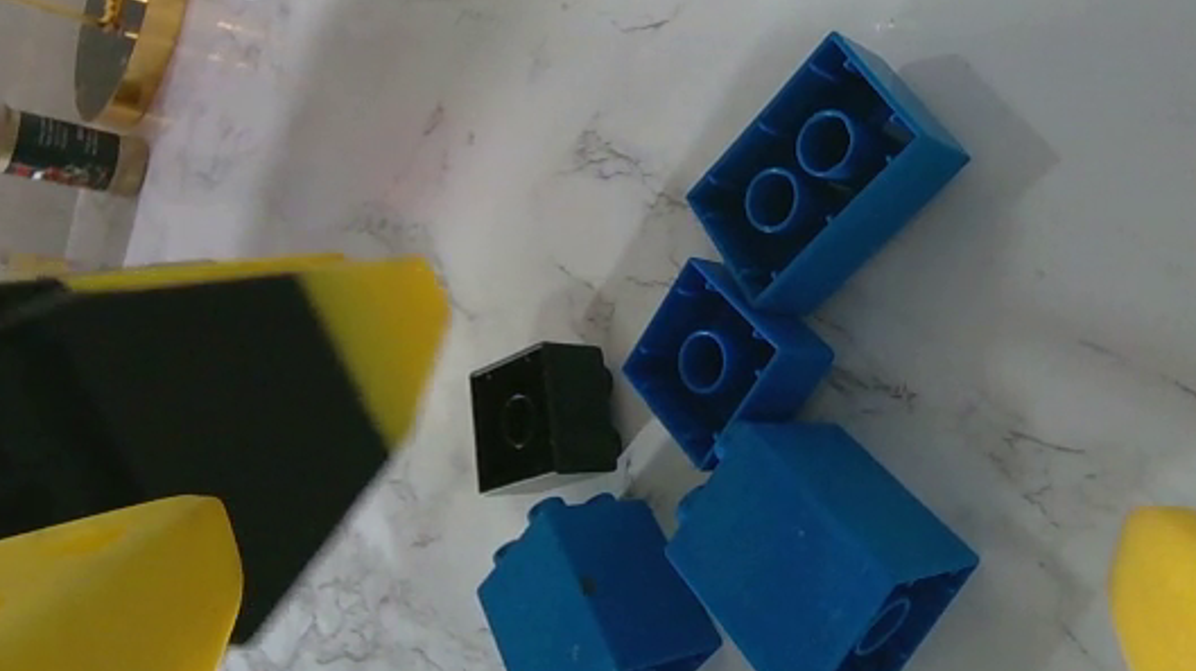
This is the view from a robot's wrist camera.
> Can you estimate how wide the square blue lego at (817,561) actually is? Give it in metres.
0.048 m.
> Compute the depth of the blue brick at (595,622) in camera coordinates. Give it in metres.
0.177 m.
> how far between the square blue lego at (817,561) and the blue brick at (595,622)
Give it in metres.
0.056 m.
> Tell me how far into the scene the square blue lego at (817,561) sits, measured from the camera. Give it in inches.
5.8 in.
